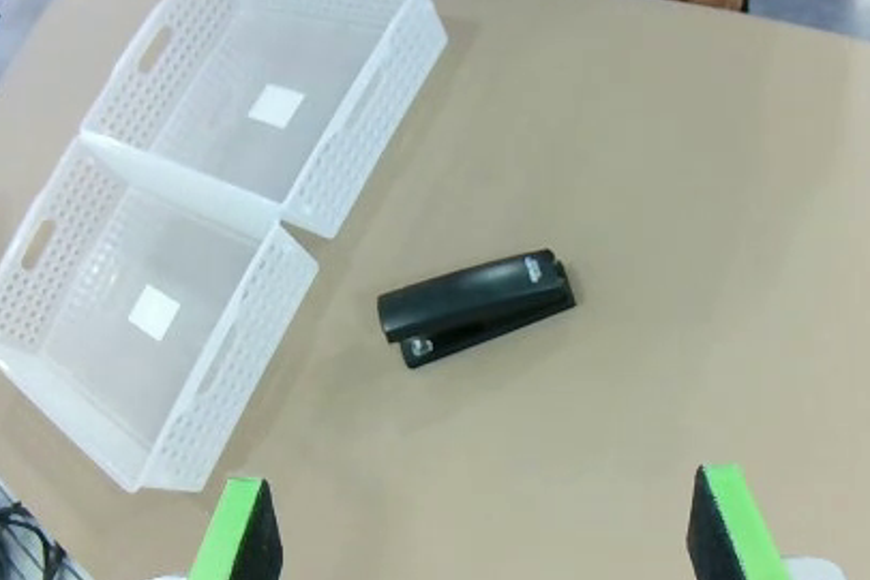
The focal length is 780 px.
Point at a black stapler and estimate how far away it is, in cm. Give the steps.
Position in the image: (459, 309)
Opposite edges: (387, 335), (563, 268)
Size in the image = √((563 - 387)² + (335 - 268)²) = 188 px
Real size ≈ 11.3 cm
Distance from the camera = focal length · real size / size in the image = 780 · 11.3 / 188 = 46.9 cm
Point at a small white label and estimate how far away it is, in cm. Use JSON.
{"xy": [279, 103], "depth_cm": 65.8}
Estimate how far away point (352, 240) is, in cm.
57.2
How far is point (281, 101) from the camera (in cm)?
65.9
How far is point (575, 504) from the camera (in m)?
0.438
